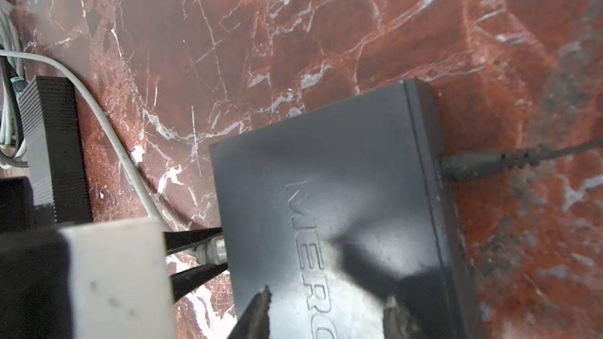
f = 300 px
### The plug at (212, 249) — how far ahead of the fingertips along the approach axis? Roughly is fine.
6 centimeters.

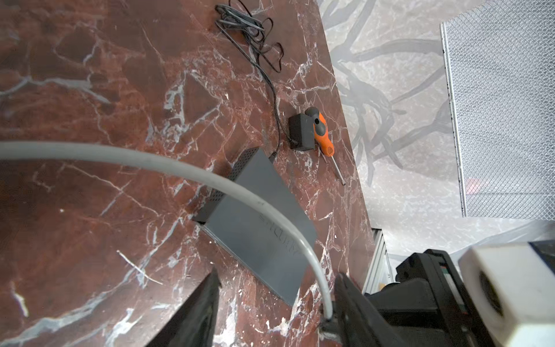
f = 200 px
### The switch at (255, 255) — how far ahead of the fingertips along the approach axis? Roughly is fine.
8 centimeters.

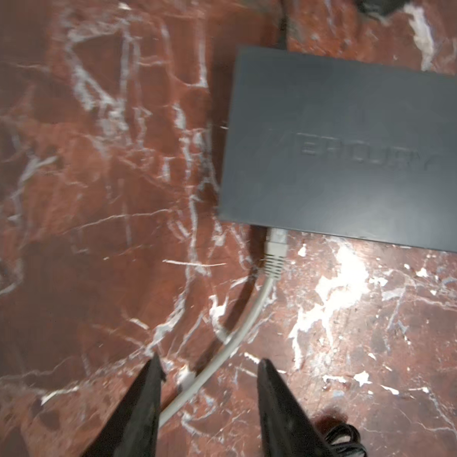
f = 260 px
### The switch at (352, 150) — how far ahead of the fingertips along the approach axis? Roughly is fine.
10 centimeters.

